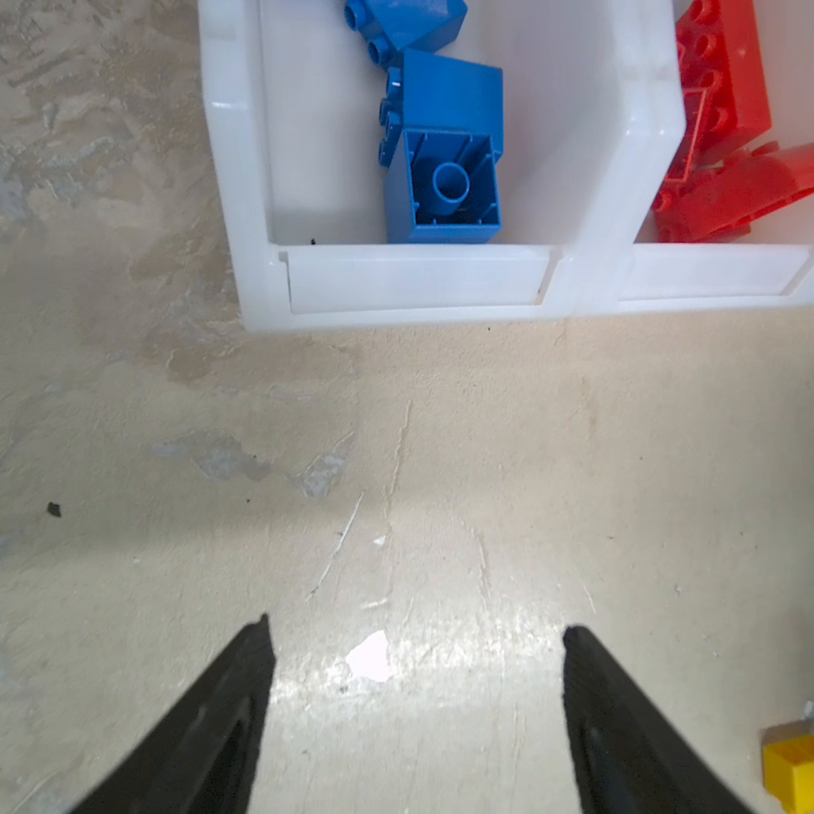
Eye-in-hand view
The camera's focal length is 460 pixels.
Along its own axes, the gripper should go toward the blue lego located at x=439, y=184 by 0.9 cm right and 7.7 cm up.
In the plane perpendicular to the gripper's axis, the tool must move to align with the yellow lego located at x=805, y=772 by 17.5 cm right and 14.7 cm down.
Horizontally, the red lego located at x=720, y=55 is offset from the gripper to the right.
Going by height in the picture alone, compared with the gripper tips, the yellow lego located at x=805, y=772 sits lower.
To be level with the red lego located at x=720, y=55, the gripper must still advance 18.0 cm.
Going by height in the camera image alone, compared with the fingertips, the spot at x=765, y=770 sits lower.
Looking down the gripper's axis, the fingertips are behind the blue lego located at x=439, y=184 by 11.3 cm.
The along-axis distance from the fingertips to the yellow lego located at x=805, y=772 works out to 4.9 cm.
